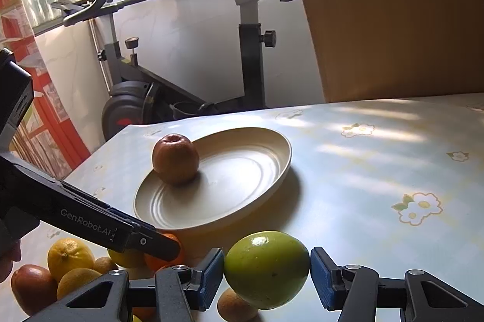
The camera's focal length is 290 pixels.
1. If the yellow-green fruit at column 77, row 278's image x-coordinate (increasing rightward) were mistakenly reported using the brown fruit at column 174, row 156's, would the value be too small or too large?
too large
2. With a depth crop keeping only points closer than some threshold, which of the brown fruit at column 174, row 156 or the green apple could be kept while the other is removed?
the green apple
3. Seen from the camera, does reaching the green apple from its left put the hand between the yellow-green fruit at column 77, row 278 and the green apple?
yes
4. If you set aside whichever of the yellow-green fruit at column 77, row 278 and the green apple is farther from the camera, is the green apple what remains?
yes
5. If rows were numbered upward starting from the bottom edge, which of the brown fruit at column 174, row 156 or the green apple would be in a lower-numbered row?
the green apple
